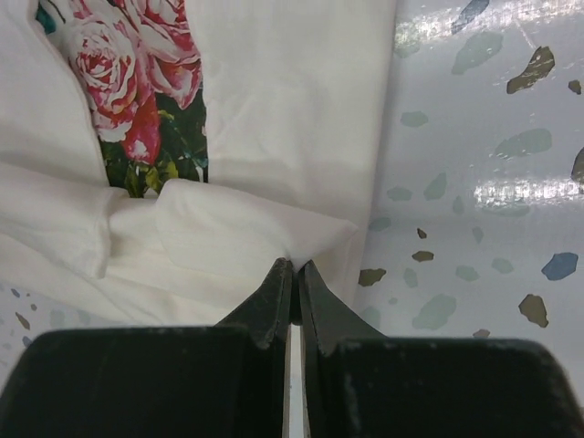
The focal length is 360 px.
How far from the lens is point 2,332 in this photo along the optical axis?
1.123ft

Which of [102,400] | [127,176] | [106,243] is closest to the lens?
[102,400]

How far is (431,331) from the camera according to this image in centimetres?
19.7

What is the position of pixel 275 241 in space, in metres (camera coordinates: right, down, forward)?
(-0.011, 0.007, 0.157)

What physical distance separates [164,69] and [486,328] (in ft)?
0.715

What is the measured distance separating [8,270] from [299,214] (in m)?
0.245

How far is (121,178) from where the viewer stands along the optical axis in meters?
0.225

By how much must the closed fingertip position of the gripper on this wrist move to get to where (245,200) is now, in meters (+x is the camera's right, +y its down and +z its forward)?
(-0.023, -0.029, 0.015)

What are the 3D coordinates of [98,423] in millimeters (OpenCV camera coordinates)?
(-16, 16, 29)

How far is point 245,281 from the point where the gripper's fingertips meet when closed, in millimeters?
47

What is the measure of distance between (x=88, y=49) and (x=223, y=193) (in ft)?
0.403

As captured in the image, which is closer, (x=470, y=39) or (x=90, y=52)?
(x=470, y=39)

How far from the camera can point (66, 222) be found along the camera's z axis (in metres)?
0.194

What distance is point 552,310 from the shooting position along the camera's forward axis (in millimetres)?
172

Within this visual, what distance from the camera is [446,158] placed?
16.3 cm

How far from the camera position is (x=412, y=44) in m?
0.151

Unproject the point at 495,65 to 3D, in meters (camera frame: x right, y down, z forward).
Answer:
(0.080, -0.065, 0.144)

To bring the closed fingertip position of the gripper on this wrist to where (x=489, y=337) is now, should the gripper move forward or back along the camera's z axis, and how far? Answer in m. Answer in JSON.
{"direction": "back", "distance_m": 0.115}

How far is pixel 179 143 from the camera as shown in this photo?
0.203 m

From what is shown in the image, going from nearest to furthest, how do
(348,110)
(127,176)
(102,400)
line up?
1. (102,400)
2. (348,110)
3. (127,176)

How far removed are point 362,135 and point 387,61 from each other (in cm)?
3.3

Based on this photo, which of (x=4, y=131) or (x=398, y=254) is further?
(x=4, y=131)

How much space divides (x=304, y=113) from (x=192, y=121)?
64 mm

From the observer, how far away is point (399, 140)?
0.167 meters

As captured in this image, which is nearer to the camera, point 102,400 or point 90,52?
point 102,400

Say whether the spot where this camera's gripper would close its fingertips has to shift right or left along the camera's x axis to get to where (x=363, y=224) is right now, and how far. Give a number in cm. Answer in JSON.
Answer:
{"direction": "right", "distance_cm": 3.4}

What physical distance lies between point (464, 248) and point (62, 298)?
0.875 feet
